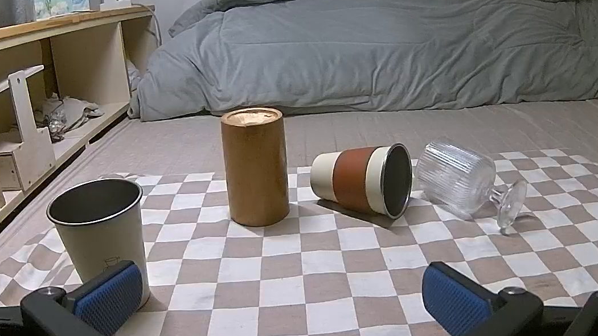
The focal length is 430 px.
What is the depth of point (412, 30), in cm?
119.5
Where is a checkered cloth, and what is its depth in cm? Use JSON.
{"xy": [312, 296], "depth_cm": 35.5}
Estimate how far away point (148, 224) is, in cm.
48.6
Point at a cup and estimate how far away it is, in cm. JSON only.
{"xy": [367, 180], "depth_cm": 44.7}
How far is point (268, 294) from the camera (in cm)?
36.2
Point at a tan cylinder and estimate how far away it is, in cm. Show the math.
Pixel: (253, 136)
Endpoints: (250, 108), (262, 225)
Size in pixels = √((262 − 250)² + (225 − 108)²) = 118 px
True size ≈ 13.2 cm
Depth = focal length × true size / size in pixels = 430 × 13.2 / 118 = 48.1 cm
